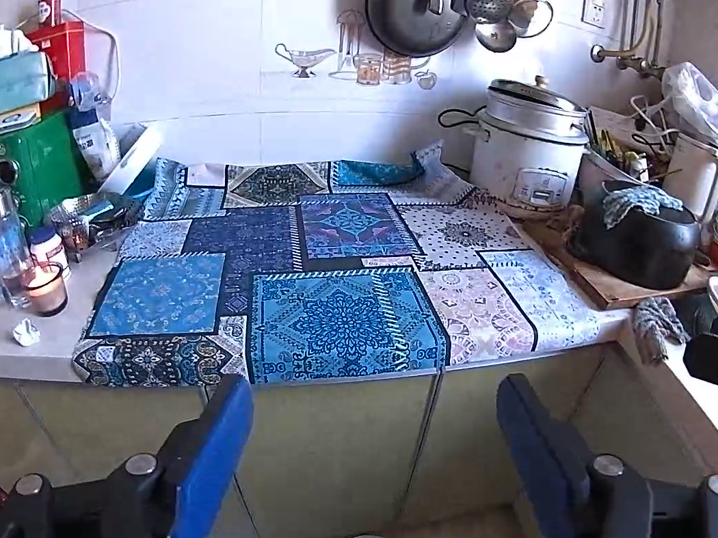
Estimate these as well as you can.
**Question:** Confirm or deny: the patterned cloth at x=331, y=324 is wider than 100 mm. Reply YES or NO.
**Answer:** YES

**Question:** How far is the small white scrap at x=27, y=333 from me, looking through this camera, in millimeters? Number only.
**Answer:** 426

